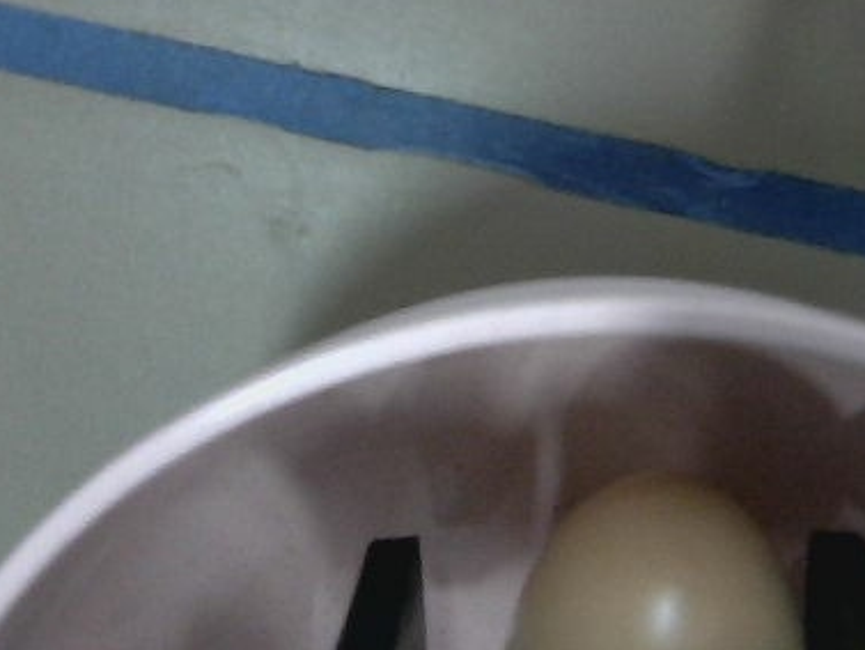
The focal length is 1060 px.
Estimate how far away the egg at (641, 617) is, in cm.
13.8
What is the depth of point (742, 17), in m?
0.16
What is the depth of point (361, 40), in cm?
15.7
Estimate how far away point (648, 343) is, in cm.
15.3
